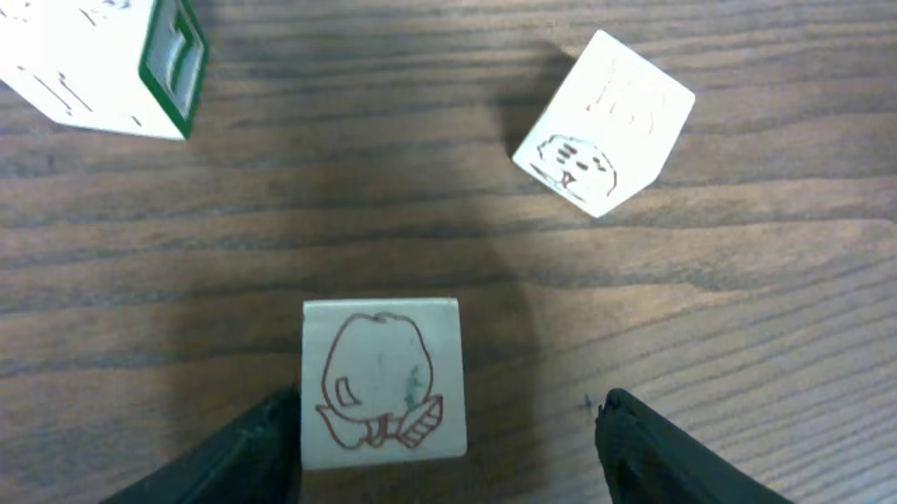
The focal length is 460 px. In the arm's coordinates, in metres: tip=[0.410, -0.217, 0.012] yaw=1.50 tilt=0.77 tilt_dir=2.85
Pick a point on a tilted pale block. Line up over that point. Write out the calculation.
Tilted pale block: pixel (603, 123)
Spot straight below the gripper: (447, 414)
Offset right in the picture ≈ 0.034 m
Offset up in the picture ≈ 0.066 m
Picture right, in the arm's axes = (cos(yaw), sin(yaw)) = (cos(1.50), sin(1.50)) = (0.071, 0.997)
Picture up, in the arm's axes = (-sin(yaw), cos(yaw)) = (-0.997, 0.071)
Move = offset right × picture right + offset up × picture up = 0.034 × (0.071, 0.997) + 0.066 × (-0.997, 0.071) = (-0.063, 0.039) m
Goal = tip + move = (0.410, -0.217) + (-0.063, 0.039) = (0.347, -0.178) m
Length of the move = √((-0.063)² + 0.039²) = 0.074 m
Lined up before the move (within 0.02 m)? 0.074 ≥ 0.02, so no
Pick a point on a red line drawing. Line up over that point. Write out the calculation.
Red line drawing: pixel (381, 378)
Spot straight below the gripper: (447, 414)
Offset right in the picture ≈ -0.015 m
Offset up in the picture ≈ 0.007 m
Picture right, in the arm's axes = (cos(yaw), sin(yaw)) = (cos(1.50), sin(1.50)) = (0.071, 0.997)
Picture up, in the arm's axes = (-sin(yaw), cos(yaw)) = (-0.997, 0.071)
Move = offset right × picture right + offset up × picture up = -0.015 × (0.071, 0.997) + 0.007 × (-0.997, 0.071) = (-0.008, -0.014) m
Goal = tip + move = (0.410, -0.217) + (-0.008, -0.014) = (0.402, -0.231) m
Length of the move = √((-0.008)² + (-0.014)²) = 0.016 m
Lined up before the move (within 0.02 m)? 0.016 < 0.02, so yes
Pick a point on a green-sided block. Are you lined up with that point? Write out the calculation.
Green-sided block: pixel (112, 63)
Spot straight below the gripper: (447, 414)
Offset right in the picture ≈ -0.072 m
Offset up in the picture ≈ 0.067 m
Picture right, in the arm's axes = (cos(yaw), sin(yaw)) = (cos(1.50), sin(1.50)) = (0.071, 0.997)
Picture up, in the arm's axes = (-sin(yaw), cos(yaw)) = (-0.997, 0.071)
Move = offset right × picture right + offset up × picture up = -0.072 × (0.071, 0.997) + 0.067 × (-0.997, 0.071) = (-0.072, -0.067) m
Goal = tip + move = (0.410, -0.217) + (-0.072, -0.067) = (0.338, -0.284) m
Length of the move = √((-0.072)² + (-0.067)²) = 0.098 m
Lined up (within 0.02 m)? 0.098 ≥ 0.02, so no
